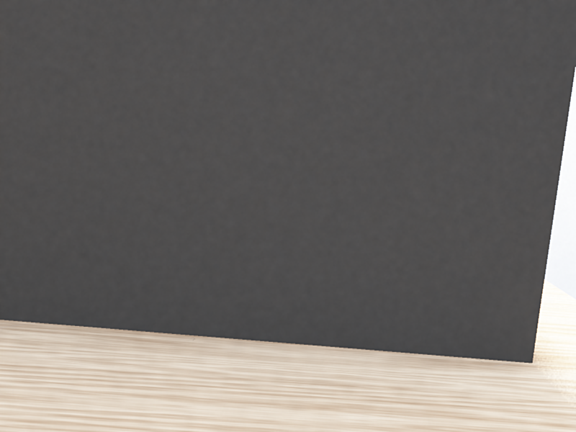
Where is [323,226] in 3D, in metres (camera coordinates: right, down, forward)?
(0.014, 0.004, 0.281)

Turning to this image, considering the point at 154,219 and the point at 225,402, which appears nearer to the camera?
the point at 225,402

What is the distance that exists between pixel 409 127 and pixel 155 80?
0.099 metres

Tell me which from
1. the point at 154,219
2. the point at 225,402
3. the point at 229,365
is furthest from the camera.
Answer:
the point at 154,219

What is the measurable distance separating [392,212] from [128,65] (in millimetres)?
117

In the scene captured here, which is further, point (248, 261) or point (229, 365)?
point (248, 261)

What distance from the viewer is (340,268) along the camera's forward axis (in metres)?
0.284

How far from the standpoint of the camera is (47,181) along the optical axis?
0.912 feet

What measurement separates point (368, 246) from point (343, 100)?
0.058m

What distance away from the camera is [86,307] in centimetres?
28.6

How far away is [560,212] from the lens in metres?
2.569

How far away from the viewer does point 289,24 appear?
0.882ft

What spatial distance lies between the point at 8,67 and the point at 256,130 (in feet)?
0.320

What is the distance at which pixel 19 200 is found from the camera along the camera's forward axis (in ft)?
0.916

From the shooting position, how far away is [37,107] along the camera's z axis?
0.898 feet

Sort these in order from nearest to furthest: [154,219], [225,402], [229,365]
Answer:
[225,402] → [229,365] → [154,219]

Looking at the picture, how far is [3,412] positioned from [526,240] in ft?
0.652

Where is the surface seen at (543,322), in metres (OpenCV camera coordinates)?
(0.126, 0.053, 0.351)

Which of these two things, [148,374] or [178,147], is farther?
[178,147]

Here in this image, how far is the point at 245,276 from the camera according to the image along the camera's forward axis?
284 millimetres

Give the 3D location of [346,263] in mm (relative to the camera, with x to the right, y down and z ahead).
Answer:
(23, 19, 283)

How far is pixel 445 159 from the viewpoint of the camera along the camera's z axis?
27.7 cm

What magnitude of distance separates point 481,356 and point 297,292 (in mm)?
79
